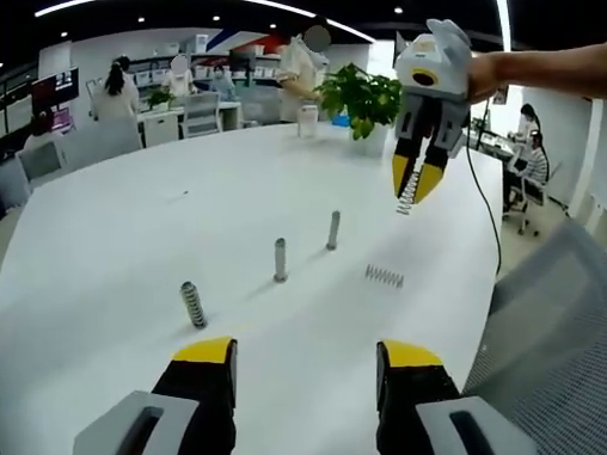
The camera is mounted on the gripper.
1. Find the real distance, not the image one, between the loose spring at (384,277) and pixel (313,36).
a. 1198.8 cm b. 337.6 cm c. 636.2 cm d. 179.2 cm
d
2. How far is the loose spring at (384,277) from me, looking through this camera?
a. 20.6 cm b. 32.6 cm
b
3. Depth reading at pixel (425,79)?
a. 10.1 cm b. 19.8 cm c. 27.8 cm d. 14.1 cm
b
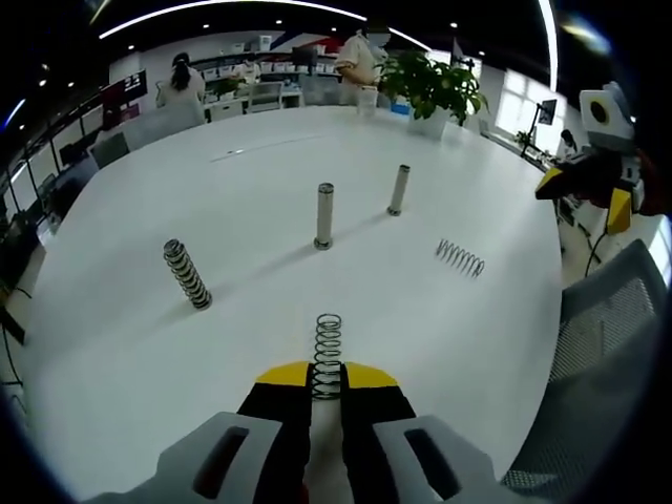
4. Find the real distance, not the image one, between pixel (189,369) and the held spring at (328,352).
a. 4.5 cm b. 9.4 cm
b
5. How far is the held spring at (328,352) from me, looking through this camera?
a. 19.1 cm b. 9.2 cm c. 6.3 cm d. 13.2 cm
d
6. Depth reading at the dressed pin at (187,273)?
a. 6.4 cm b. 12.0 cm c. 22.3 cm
b
